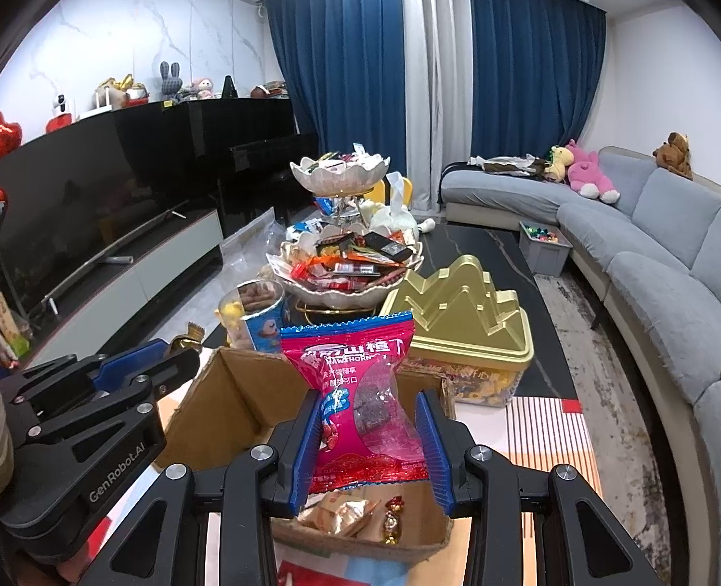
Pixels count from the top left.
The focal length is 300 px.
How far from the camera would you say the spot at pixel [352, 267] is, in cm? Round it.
About 48 centimeters.
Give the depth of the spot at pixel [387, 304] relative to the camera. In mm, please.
About 414 millimeters.
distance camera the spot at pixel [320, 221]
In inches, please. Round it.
About 33 inches.
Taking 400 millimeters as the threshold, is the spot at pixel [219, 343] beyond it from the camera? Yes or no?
Yes.
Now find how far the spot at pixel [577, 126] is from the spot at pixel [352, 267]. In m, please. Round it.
About 2.65 meters.
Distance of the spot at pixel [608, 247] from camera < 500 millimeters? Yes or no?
No.
